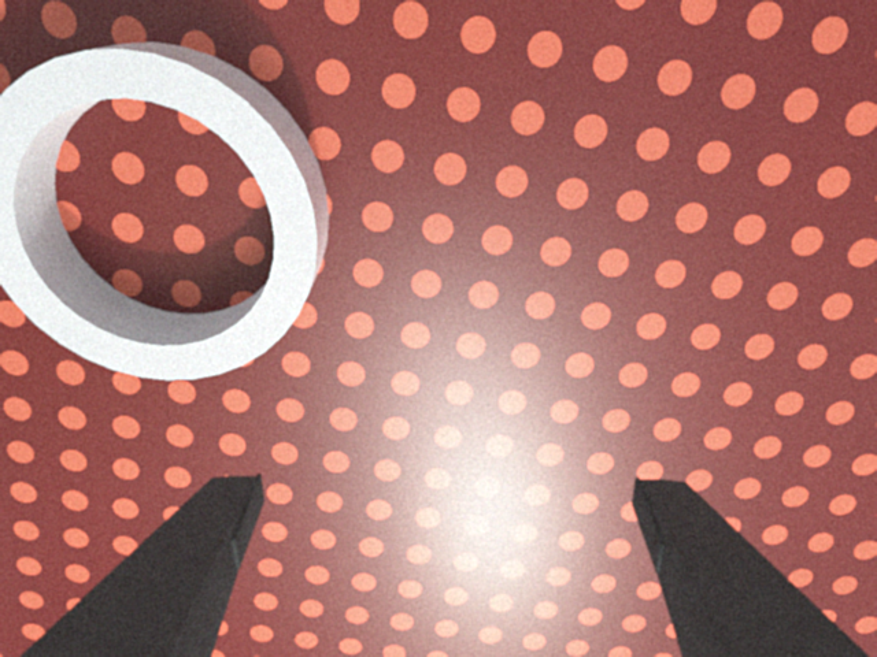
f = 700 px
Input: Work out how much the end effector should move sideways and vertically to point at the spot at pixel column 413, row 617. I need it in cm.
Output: 1.5 to the left; 17.4 down
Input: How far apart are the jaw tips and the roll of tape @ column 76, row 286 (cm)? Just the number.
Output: 16.7
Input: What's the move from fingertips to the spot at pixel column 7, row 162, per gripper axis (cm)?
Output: 12.5 to the left; 3.2 up; 10.3 forward
